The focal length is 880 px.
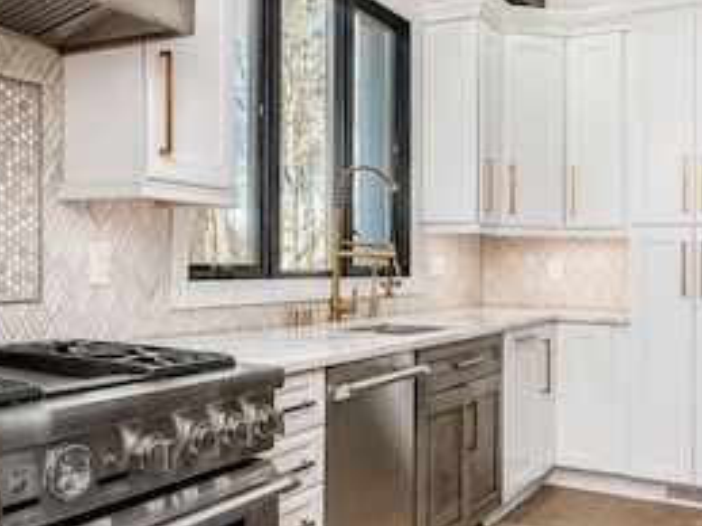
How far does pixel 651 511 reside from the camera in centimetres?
428

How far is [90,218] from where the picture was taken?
253cm

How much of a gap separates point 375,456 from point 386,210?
6.12ft

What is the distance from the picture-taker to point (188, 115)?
7.85 ft

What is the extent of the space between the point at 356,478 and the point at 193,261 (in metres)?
0.96

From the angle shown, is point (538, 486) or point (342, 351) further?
point (538, 486)

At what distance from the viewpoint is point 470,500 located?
11.7 feet

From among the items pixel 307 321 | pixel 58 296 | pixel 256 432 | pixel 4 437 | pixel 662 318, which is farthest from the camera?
pixel 662 318

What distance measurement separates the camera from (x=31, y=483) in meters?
1.44

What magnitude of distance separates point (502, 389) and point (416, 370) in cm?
99

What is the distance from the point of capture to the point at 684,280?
4339mm

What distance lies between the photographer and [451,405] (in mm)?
3359

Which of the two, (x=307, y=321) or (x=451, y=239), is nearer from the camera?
(x=307, y=321)

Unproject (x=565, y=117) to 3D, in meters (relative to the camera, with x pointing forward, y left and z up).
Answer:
(4.76, -1.13, 0.76)

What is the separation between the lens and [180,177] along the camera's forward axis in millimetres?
2366

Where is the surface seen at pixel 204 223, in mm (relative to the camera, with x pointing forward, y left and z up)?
(3121, 527, 137)

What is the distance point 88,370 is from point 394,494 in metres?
1.42

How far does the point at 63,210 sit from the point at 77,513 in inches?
43.5

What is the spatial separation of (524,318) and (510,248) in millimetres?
1117

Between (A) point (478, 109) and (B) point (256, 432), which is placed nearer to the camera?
(B) point (256, 432)

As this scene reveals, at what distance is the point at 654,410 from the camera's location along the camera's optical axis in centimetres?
440

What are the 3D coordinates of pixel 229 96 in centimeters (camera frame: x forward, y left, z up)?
(253, 35, 48)

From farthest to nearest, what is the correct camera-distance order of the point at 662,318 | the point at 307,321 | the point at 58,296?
the point at 662,318
the point at 307,321
the point at 58,296
